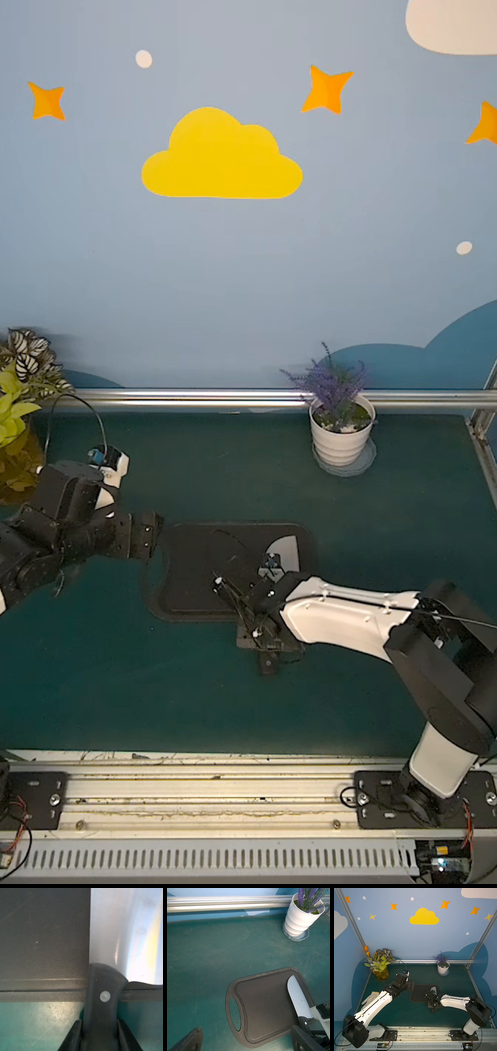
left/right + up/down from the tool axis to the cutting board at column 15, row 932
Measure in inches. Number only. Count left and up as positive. 3.0, 3.1
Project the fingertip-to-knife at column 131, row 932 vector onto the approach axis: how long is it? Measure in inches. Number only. 0.9
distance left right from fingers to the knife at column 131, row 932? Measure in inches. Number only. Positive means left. -0.9
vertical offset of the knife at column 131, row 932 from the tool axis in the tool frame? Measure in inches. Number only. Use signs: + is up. 3.1
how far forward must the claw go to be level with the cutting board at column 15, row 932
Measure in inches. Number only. 1.2
